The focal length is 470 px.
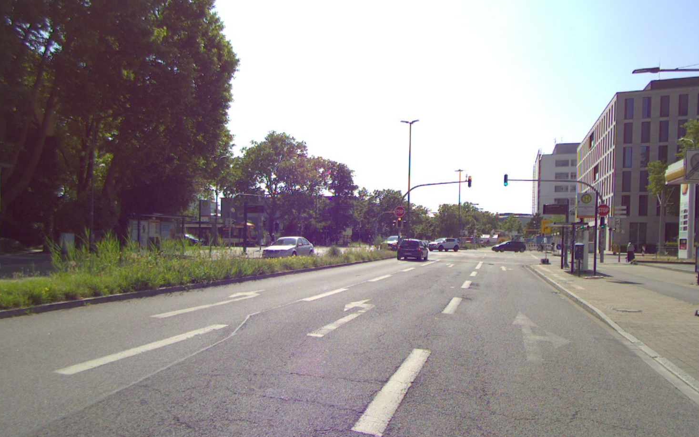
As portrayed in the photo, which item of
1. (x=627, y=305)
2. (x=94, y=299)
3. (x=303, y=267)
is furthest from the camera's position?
(x=303, y=267)

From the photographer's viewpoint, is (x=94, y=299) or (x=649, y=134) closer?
(x=94, y=299)

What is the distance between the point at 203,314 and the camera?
7627mm

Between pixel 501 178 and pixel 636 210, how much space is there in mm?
56399

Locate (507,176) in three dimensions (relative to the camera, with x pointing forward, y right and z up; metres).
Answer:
(38.29, 12.53, 3.16)

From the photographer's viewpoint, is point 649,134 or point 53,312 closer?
point 53,312

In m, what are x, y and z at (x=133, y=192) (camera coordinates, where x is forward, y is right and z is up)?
(35.92, -16.89, 1.94)

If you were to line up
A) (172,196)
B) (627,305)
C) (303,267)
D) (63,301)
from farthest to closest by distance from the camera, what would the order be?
(172,196) → (303,267) → (627,305) → (63,301)

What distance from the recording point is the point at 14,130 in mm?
30817

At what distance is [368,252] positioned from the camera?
2863 cm

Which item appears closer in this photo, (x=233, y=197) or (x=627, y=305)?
(x=627, y=305)

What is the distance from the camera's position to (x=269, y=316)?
25.8ft

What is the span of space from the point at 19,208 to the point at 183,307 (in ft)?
93.5

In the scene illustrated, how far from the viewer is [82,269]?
9605 mm

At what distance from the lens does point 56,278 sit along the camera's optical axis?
833 cm

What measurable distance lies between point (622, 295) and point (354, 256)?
15108 millimetres

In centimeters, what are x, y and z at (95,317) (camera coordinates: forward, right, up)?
(705, -396, -147)

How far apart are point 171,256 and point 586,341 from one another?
33.3 ft

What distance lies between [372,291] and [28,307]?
7507 millimetres

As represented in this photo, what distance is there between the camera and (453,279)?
55.6ft

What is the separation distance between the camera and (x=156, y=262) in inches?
418

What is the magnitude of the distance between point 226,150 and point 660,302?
182 feet

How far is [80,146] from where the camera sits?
1474 inches
